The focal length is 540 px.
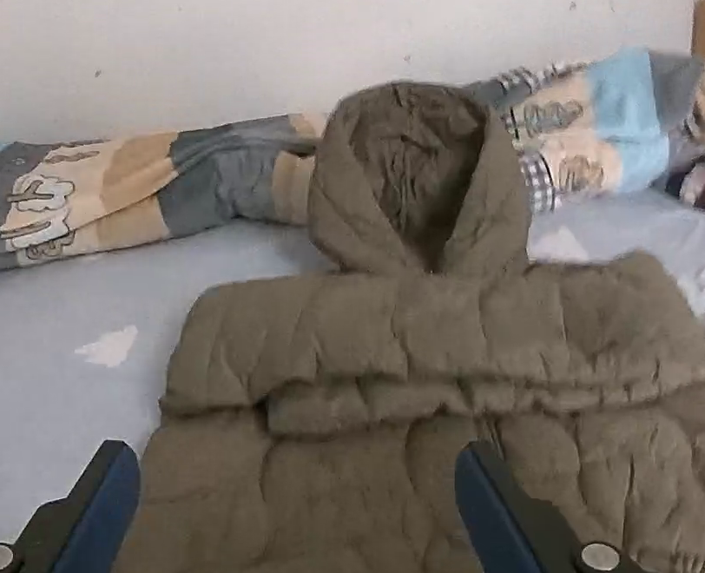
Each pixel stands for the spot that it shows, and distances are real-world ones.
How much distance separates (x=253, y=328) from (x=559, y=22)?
45.97 inches

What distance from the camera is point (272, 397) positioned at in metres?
0.39

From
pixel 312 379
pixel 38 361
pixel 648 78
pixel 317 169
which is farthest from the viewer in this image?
pixel 648 78

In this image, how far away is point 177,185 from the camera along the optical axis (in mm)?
793

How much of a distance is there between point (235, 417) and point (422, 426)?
14.0 centimetres

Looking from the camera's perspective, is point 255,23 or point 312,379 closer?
point 312,379

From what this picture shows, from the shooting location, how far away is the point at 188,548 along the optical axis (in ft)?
0.94

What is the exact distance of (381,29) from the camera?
1147mm

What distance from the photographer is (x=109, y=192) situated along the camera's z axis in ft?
2.59

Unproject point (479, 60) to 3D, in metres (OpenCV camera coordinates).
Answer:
(0.315, -0.544, 1.195)

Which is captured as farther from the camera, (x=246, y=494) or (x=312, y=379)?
(x=312, y=379)

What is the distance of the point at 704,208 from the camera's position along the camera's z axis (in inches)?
31.98

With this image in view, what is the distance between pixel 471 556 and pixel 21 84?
1395 mm

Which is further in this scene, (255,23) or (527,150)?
(255,23)

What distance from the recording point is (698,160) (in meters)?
0.85

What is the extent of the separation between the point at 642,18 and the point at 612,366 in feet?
4.01

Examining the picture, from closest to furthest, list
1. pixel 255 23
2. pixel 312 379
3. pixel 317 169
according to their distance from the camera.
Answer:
pixel 312 379 < pixel 317 169 < pixel 255 23

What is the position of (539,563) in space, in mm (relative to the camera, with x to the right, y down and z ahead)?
(30, 43, 73)

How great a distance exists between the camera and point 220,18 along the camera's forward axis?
1.10 m

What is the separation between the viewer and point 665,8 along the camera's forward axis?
1.13 metres

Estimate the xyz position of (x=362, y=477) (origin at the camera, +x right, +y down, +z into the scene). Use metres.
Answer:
(0.008, 0.125, 0.337)

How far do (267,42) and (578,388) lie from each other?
105.6 centimetres

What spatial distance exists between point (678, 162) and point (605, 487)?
772mm
